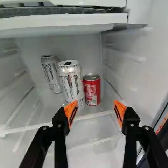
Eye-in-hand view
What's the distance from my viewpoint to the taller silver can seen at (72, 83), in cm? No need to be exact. 23
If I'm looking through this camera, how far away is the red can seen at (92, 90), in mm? 262
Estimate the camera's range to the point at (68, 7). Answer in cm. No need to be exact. 14
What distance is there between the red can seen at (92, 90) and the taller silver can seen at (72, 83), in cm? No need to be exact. 7
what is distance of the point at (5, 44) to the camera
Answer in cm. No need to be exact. 32
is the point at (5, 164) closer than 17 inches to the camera Yes
